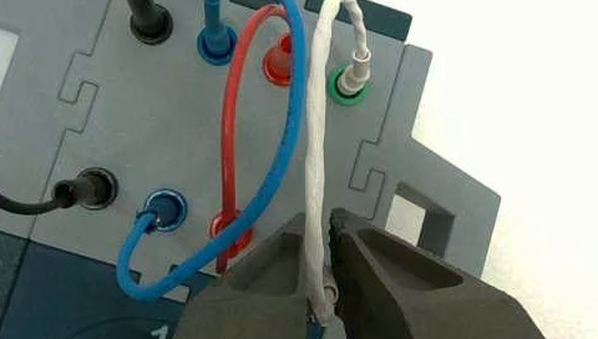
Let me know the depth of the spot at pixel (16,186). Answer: about 0.169 meters
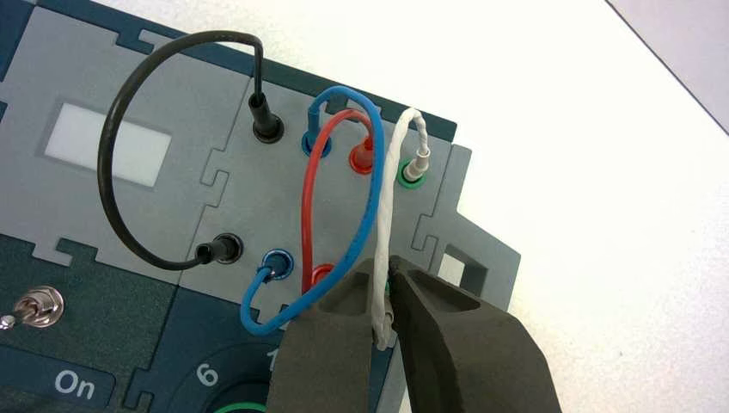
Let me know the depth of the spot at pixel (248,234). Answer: about 0.163 meters
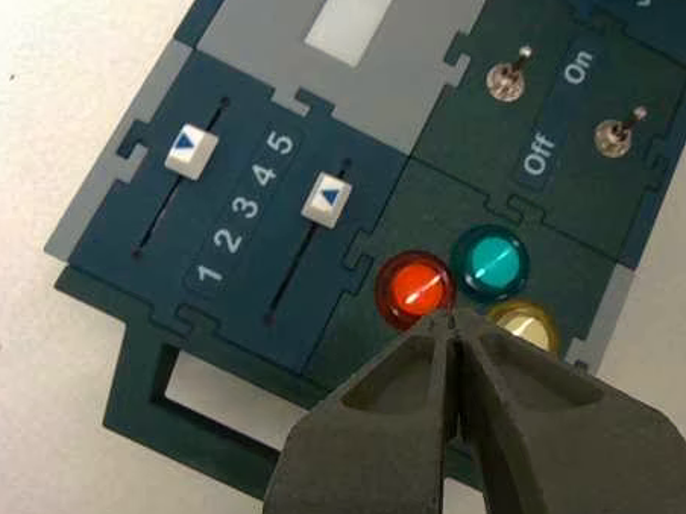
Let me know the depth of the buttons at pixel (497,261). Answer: about 0.262 meters
